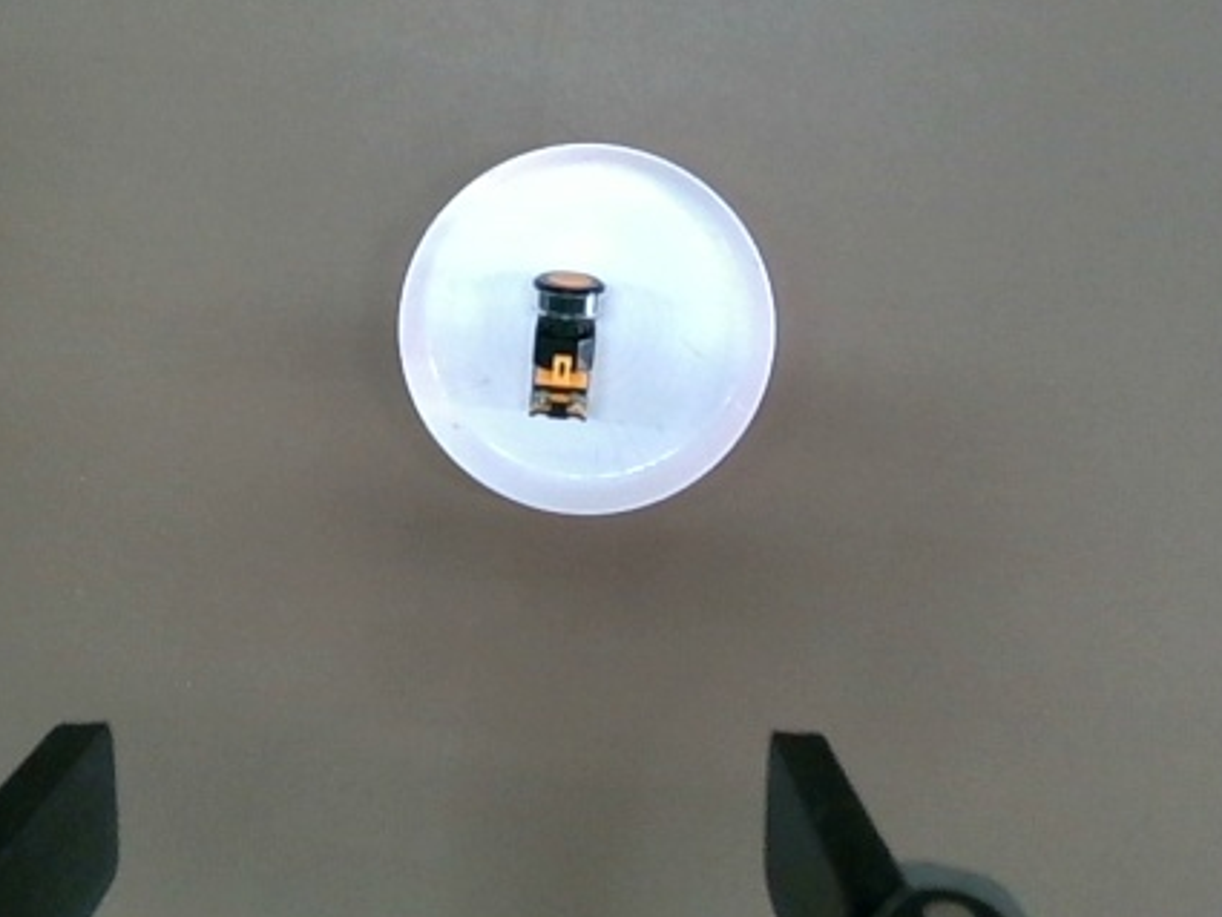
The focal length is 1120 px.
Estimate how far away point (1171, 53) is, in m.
0.525
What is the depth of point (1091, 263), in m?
0.545
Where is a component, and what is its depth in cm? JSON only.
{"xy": [564, 294], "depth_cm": 52.6}
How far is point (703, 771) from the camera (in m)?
0.603
